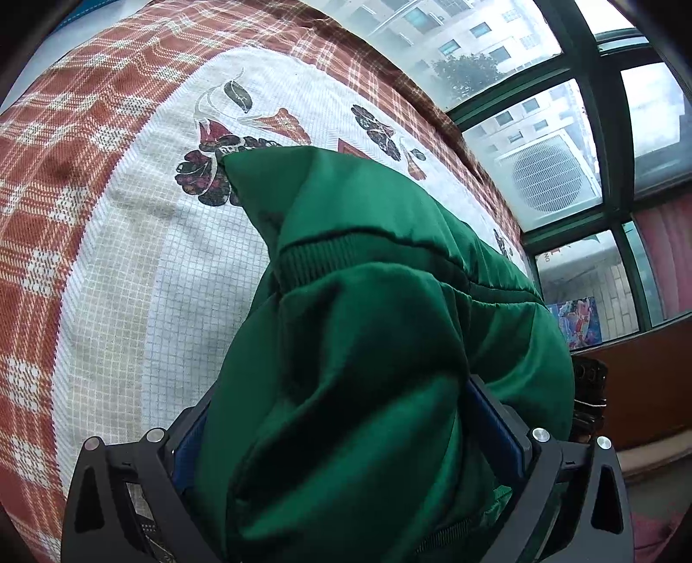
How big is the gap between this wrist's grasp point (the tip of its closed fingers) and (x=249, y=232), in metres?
0.101

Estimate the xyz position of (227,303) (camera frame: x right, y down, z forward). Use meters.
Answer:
(-0.065, 0.002, 0.137)

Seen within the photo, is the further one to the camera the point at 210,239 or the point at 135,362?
the point at 210,239

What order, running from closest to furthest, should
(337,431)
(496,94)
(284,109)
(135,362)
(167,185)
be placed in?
(337,431)
(135,362)
(167,185)
(284,109)
(496,94)

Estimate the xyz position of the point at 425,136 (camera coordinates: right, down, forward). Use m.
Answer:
(0.131, -0.269, 0.363)

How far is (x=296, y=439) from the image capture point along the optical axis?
0.064 meters

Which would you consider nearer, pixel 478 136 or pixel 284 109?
pixel 284 109

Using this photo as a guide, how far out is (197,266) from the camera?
0.422 feet

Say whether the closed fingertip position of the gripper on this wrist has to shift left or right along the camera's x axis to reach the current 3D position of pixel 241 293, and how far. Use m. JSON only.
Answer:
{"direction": "left", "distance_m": 0.059}

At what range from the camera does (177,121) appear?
0.377ft

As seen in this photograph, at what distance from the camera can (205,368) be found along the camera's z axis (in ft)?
0.395

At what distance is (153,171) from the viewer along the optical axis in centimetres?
11.1

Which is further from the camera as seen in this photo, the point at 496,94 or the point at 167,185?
the point at 496,94

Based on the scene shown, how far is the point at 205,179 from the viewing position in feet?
0.465

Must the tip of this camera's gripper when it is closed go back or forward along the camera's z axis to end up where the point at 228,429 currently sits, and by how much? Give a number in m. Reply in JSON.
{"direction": "back", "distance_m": 0.060}

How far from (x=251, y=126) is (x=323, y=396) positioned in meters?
0.196

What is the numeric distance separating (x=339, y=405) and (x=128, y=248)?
0.420 ft

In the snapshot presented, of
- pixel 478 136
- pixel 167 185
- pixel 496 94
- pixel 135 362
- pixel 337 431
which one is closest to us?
pixel 337 431

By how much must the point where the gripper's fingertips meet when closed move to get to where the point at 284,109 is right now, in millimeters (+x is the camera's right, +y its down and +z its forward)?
(-51, -195, 47)

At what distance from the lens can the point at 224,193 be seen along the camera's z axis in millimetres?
150

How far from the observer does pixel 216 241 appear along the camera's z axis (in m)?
0.140

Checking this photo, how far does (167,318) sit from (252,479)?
3.62 inches

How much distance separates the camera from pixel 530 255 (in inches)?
32.59

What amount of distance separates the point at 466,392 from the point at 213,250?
0.483 feet

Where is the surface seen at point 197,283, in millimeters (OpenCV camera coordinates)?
(-80, -9, 127)

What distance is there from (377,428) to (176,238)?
136mm

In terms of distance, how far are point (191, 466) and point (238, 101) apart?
0.744ft
